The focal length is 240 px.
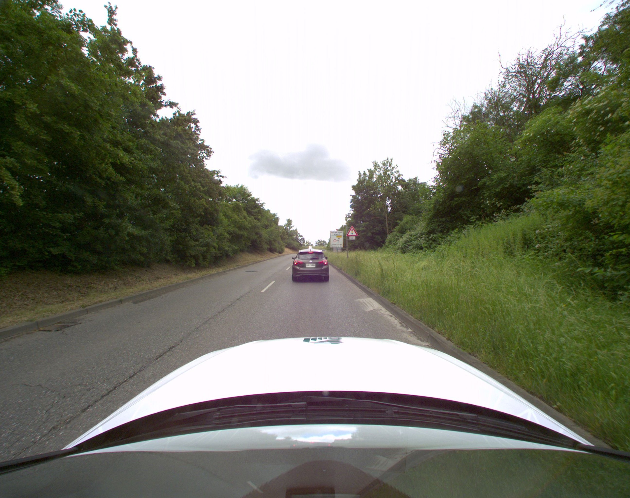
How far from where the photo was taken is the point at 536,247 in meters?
6.18

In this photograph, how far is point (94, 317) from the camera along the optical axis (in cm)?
537

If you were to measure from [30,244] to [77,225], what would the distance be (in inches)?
69.1

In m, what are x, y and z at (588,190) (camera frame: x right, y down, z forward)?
(3.93, -0.82, 3.45)

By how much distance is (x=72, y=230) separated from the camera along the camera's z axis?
7781mm

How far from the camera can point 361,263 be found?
1139 cm

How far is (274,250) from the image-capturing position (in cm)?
4857

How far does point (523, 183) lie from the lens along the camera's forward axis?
13.5m

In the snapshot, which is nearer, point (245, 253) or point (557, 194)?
point (557, 194)

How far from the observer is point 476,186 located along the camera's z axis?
15.7 metres

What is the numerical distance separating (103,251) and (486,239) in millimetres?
13984

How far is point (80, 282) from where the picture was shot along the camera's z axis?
25.3ft

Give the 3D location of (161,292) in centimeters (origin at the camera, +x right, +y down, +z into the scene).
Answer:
(-558, 158, 834)

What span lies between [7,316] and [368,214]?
34585mm

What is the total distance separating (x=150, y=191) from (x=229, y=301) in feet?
21.4

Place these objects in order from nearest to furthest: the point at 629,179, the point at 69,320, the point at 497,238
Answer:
the point at 629,179, the point at 69,320, the point at 497,238

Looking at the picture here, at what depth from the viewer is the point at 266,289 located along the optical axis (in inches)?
354

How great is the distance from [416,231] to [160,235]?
65.8 ft

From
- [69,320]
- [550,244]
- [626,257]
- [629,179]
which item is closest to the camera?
[629,179]

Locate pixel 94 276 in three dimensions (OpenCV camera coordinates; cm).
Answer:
(-798, 103, 838)

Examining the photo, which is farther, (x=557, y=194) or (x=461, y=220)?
(x=461, y=220)

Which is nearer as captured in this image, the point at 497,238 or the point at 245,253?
the point at 497,238

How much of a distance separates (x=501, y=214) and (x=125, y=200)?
1896 cm
